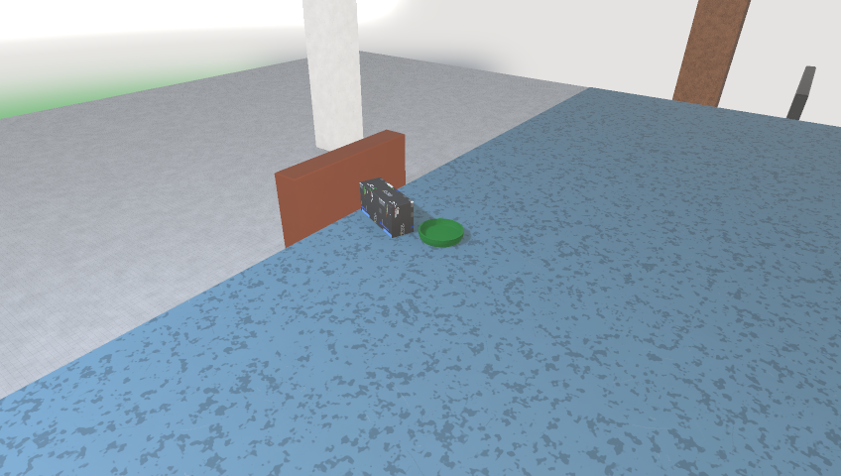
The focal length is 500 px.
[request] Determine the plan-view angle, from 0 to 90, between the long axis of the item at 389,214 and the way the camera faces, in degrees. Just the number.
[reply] 32
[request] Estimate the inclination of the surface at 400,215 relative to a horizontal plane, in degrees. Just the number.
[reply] 90
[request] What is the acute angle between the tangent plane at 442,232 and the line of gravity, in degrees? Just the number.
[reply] 90
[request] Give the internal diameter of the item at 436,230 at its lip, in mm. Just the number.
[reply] 62
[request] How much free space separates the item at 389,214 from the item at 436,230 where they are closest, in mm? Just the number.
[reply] 9
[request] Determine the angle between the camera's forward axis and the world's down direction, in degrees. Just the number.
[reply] 60
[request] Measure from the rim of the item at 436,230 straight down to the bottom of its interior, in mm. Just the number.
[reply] 10
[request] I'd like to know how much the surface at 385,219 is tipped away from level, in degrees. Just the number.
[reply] 90
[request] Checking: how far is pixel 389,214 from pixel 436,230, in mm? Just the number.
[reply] 78
